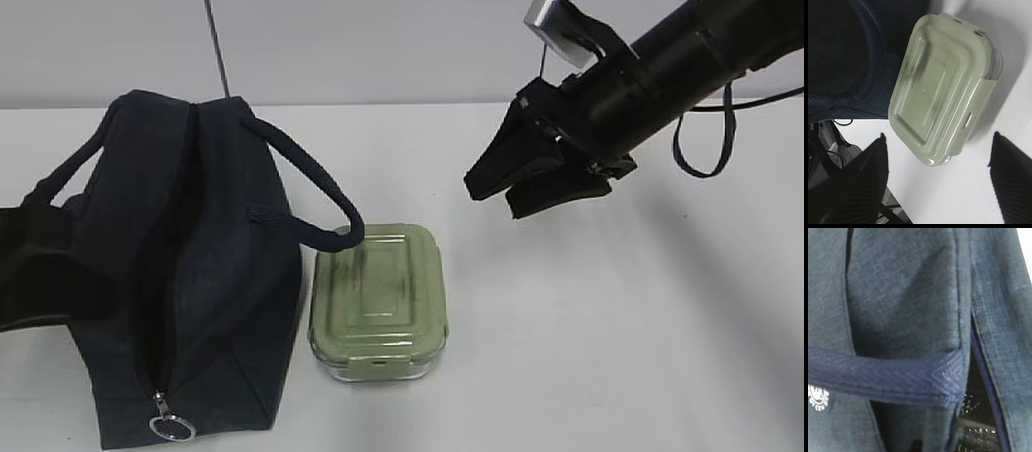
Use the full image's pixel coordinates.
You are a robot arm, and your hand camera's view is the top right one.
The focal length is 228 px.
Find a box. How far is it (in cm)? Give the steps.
Position in the image: (940, 89)
Endpoints: (912, 152), (969, 23)
Apparent span = sqrt((969 - 912)^2 + (152 - 23)^2) = 141 px
True span: about 14.4 cm
Distance from the camera = focal length * true span / apparent span = 228 * 14.4 / 141 = 23.3 cm
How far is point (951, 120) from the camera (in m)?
0.211
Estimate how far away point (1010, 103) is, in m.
0.235
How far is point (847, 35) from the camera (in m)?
0.212
